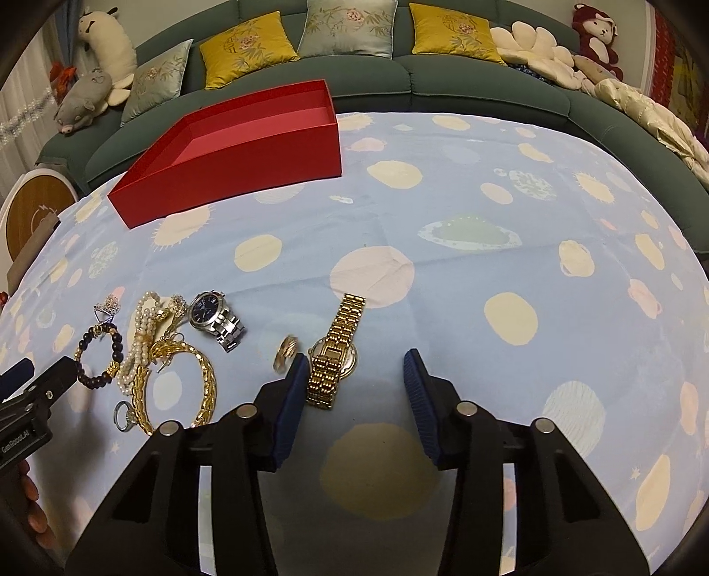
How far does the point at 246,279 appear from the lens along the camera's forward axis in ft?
0.534

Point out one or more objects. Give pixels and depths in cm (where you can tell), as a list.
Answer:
- gold ring (286, 352)
- pearl strand (142, 336)
- empty red box (239, 164): 19.8 cm
- dark bead bracelet (99, 354)
- silver ring (124, 416)
- gold watch (334, 350): 12.8 cm

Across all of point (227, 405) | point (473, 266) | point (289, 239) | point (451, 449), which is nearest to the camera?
point (451, 449)

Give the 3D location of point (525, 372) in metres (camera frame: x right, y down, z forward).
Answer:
(0.087, 0.043, 0.114)

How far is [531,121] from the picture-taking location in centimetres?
71.8

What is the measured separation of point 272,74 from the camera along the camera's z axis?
28.50 inches

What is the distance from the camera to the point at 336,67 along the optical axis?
27.28 inches

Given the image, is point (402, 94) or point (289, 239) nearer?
point (289, 239)

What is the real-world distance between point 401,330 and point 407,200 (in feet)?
0.357

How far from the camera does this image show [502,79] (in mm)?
652

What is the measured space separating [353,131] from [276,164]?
13.2 cm

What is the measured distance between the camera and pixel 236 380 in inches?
4.87

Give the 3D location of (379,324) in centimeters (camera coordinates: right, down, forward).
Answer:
(1.3, 1.9, 13.9)

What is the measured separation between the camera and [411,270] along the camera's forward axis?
6.20 inches

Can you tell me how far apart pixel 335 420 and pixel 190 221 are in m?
0.206

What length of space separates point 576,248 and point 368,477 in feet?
0.693

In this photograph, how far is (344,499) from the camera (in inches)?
3.49

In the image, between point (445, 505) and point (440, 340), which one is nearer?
point (445, 505)
